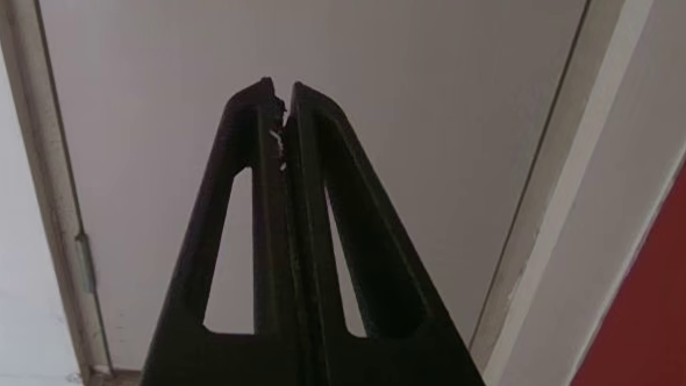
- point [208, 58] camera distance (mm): 709
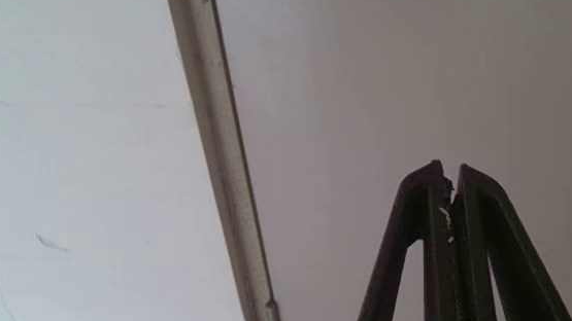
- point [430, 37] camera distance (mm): 640
